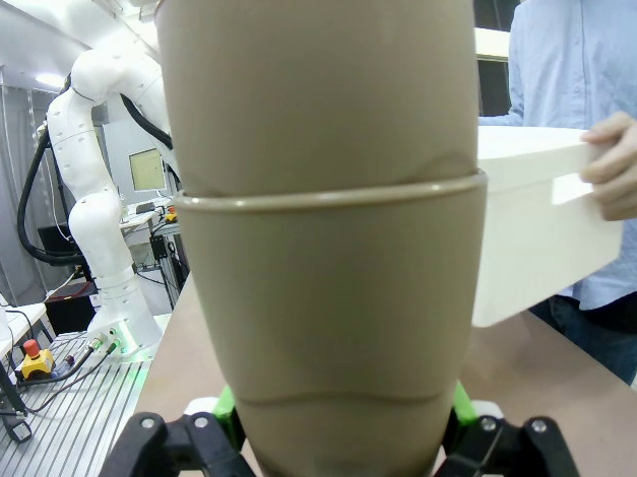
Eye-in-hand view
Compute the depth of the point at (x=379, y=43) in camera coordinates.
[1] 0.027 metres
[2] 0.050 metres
[2] 0.050 metres
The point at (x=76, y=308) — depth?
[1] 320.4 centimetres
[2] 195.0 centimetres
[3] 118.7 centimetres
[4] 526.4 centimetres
[2] 195.0 centimetres
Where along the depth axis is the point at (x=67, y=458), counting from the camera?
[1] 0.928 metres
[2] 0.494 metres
[2] 0.494 metres
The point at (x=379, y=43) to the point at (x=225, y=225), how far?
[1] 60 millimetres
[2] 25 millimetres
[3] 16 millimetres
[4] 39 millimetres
[4] 39 millimetres
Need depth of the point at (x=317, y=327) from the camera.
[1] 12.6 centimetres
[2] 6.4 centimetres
[2] 6.4 centimetres
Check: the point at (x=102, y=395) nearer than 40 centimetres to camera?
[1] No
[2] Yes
[1] No
